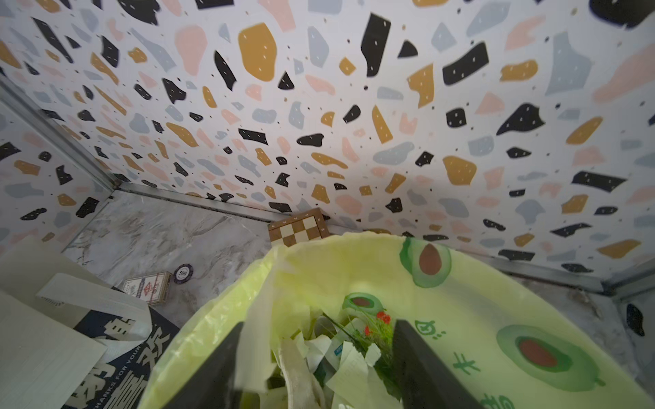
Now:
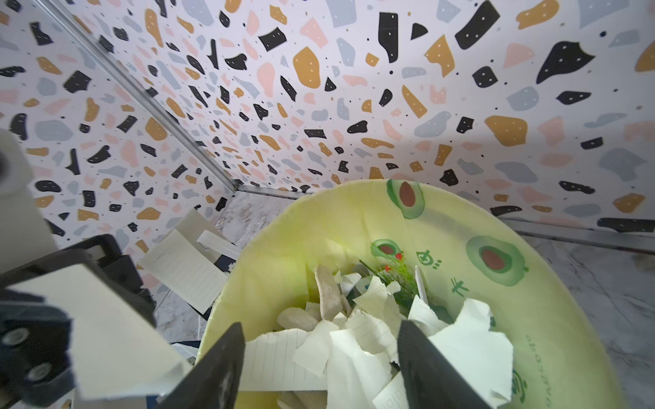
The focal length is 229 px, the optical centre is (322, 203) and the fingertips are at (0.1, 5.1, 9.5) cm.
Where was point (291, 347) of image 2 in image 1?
out of view
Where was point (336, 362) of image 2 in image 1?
out of view
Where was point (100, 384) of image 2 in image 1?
out of view
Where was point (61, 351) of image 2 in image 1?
out of view
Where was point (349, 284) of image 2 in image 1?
[318, 355]
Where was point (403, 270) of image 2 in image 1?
[380, 329]
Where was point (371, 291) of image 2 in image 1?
[346, 365]
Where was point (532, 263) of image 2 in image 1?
[609, 378]
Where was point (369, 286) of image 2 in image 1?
[342, 355]
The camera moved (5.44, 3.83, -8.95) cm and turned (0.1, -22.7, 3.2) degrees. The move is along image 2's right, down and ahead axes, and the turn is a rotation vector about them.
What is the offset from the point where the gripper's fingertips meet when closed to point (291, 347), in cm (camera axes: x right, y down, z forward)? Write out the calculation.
Match in image 1: out of view, so can't triangulate
Estimated depth ≈ 22.7 cm
Right of the camera ≈ -3.1 cm
Down from the camera ≈ 13.4 cm
From the fingertips = (right, down, depth) - fingertips = (-3.1, 13.4, 22.7) - (0.1, 5.1, 9.5) = (-3.2, 8.3, 13.2) cm
Between the fingers? no
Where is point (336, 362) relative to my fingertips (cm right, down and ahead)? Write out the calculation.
Match in image 1: out of view, so can't triangulate
Estimated depth ≈ 20.8 cm
Right of the camera ≈ 1.2 cm
Down from the camera ≈ 13.5 cm
From the fingertips = (right, down, depth) - fingertips = (1.2, 13.5, 20.8) - (0.1, 5.1, 9.5) = (1.1, 8.4, 11.3) cm
Between the fingers? no
